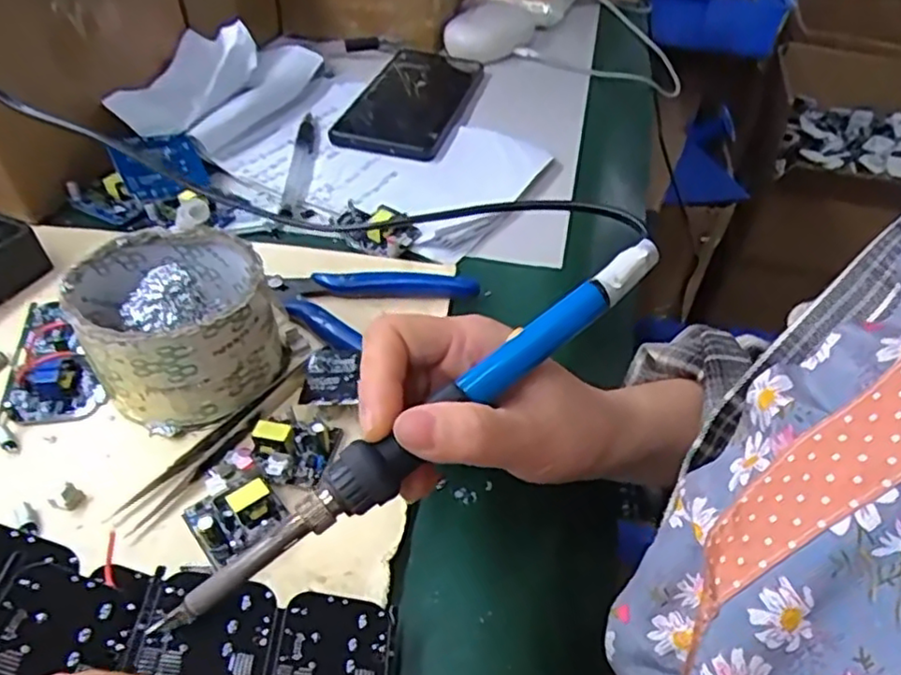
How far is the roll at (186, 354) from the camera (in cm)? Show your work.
Opposite edges: (129, 233), (218, 421)
Real size across the view ≈ 9.7 cm
Size in the image = √((218 - 129)² + (421 - 233)²) = 208 px
Focal length ≈ 670 px
Distance = focal length · real size / size in the image = 670 · 9.7 / 208 = 31.2 cm
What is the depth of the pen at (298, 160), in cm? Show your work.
Opposite edges: (314, 118), (289, 216)
Real size across the view ≈ 6.9 cm
Size in the image = √((314 - 289)² + (216 - 118)²) = 101 px
Distance = focal length · real size / size in the image = 670 · 6.9 / 101 = 45.8 cm
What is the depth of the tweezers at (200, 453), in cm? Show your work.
Opposite edges: (116, 528), (304, 372)
Real size across the view ≈ 10.9 cm
Size in the image = √((304 - 116)² + (528 - 372)²) = 244 px
Distance = focal length · real size / size in the image = 670 · 10.9 / 244 = 29.9 cm
